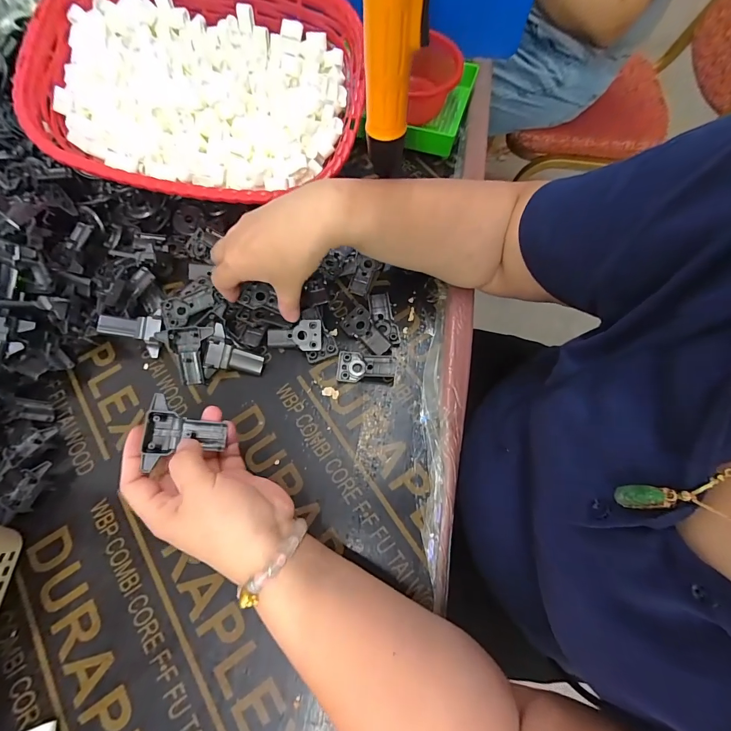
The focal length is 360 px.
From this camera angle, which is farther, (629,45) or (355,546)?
(629,45)

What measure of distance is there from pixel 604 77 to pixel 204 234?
0.924 m

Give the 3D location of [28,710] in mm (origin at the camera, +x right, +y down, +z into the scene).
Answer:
(-259, 266, 280)

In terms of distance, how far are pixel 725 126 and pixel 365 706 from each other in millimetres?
416

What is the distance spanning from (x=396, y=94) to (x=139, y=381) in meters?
0.359

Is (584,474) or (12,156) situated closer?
(584,474)

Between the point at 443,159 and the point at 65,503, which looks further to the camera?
the point at 443,159

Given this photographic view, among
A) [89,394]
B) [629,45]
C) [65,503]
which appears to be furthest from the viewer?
[629,45]

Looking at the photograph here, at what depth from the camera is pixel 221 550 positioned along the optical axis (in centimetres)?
23.9

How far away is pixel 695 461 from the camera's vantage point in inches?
7.00

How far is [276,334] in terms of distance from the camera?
393mm

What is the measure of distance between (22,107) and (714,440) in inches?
24.92

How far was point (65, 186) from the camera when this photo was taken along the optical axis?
0.431m

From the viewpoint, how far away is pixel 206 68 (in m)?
0.416

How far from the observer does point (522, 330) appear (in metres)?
0.588

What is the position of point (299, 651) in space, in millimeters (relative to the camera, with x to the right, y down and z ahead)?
(-43, 184, 235)

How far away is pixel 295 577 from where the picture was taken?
239 mm

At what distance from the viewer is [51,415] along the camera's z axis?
36.7 centimetres

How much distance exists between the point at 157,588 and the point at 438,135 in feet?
1.882

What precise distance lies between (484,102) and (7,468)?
71.1 cm

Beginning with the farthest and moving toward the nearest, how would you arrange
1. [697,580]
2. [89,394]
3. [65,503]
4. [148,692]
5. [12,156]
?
[12,156], [89,394], [65,503], [148,692], [697,580]

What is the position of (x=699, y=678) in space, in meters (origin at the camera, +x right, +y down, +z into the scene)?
(0.145, 0.136, 0.158)

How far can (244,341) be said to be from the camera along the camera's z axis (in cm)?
38.7
